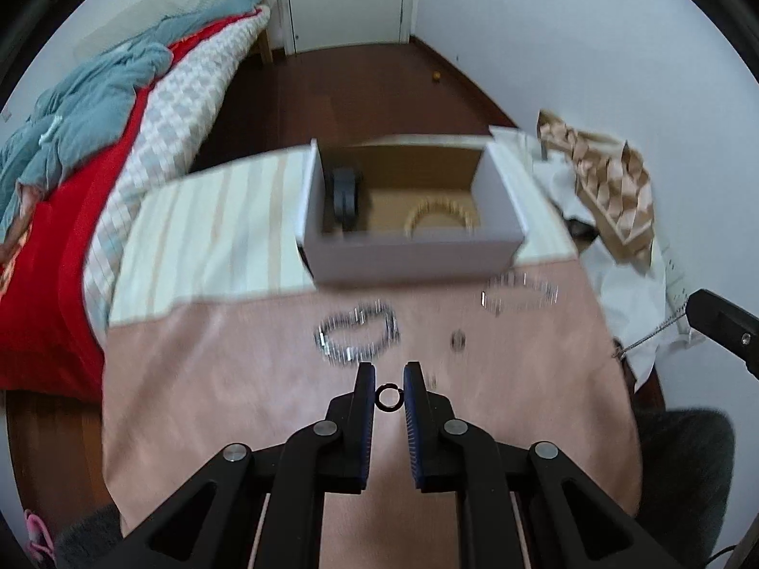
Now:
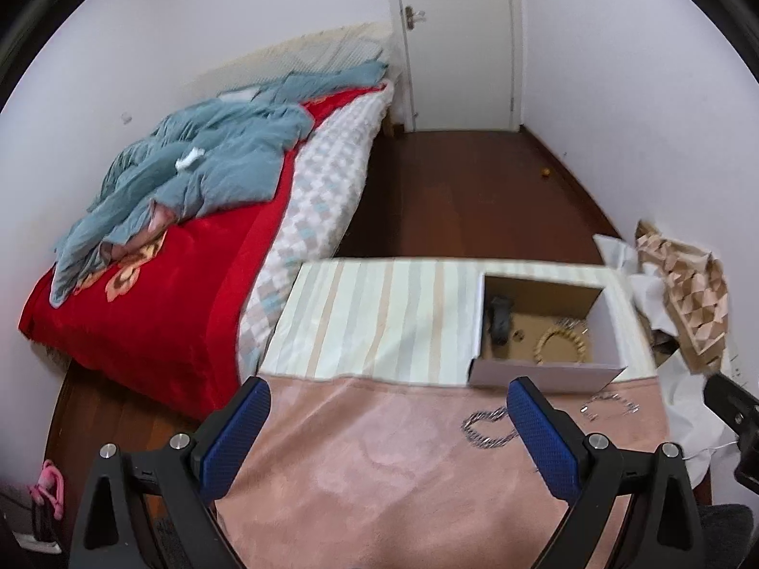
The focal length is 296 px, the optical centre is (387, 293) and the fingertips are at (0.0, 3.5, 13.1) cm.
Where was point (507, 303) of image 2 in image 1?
[351, 173]
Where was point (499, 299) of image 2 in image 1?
[339, 170]
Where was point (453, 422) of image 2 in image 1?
[305, 337]
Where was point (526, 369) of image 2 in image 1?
[385, 249]
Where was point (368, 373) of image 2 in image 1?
[199, 292]
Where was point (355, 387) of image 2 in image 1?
[188, 313]
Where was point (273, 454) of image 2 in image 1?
[127, 417]
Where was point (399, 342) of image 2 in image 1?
[231, 247]
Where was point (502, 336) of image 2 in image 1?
[348, 214]
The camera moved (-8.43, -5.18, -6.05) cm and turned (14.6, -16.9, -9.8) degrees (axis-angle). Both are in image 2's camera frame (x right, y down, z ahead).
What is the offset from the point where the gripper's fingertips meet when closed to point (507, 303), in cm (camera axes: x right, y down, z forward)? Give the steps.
In image 1: (351, 173)
Lens distortion: too large to triangulate
Depth by eye ~ 33.6 cm
Right of the camera ~ 14.5 cm
Down from the camera ~ 1.2 cm
Offset = (right, down, depth) - fingertips = (14.5, 1.2, 33.6) - (0.0, 3.5, 13.1) = (14.5, -2.3, 20.5) cm
If I closed now, would that point be between the fingertips? no
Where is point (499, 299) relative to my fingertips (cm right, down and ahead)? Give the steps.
In image 1: (339, 170)
Lens distortion: too large to triangulate
Depth by eye ~ 34.3 cm
Right of the camera ~ 13.7 cm
Down from the camera ~ 0.8 cm
Offset = (right, down, depth) - fingertips = (13.7, 0.8, 34.3) - (0.0, 3.5, 13.1) = (13.7, -2.7, 21.2) cm
If I closed now, would that point be between the fingertips? no
